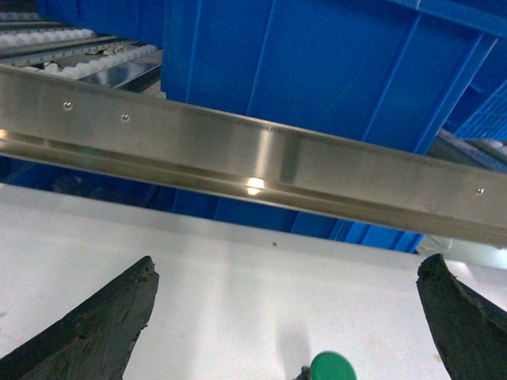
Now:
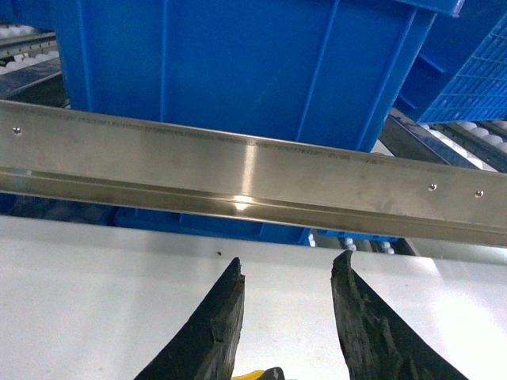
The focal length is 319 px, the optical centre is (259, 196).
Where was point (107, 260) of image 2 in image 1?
[176, 242]
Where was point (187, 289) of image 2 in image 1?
[249, 272]
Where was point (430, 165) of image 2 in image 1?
[479, 171]
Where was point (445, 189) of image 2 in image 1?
[490, 194]
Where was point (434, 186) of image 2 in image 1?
[481, 191]
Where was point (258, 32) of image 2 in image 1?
[343, 46]
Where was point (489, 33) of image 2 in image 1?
out of view
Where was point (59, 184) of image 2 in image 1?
[150, 168]
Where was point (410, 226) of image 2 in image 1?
[454, 228]
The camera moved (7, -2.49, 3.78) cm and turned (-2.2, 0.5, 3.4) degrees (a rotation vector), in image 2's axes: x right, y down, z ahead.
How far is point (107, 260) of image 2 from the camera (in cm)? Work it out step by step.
Match in image 1: (176, 242)
Lens distortion: small
Corrected for the turn = (176, 242) rotated by (2.2, -0.5, -3.4) degrees = (176, 235)
Shift in x = 176 − 107 = 69 px
Pixels from centre = 176 − 259 = -83 px
Depth = (focal length × move right − pixels from centre × move ahead) ÷ shift = (319 × 7 − (-83) × 3.78) ÷ 69 = (2233 − (-313.74)) ÷ 69 = 2546.74 ÷ 69 = 36.9 cm
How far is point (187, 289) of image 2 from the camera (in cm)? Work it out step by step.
Match in image 1: (249, 272)
Lens distortion: small
Corrected for the turn = (249, 272) rotated by (2.2, -0.5, -3.4) degrees = (250, 260)
Shift in x = 250 − 187 = 63 px
Pixels from centre = 250 − 259 = -9 px
Depth = (focal length × move right − pixels from centre × move ahead) ÷ shift = (319 × 7 − (-9) × 3.78) ÷ 63 = (2233 − (-34.02)) ÷ 63 = 2267.02 ÷ 63 = 36.0 cm
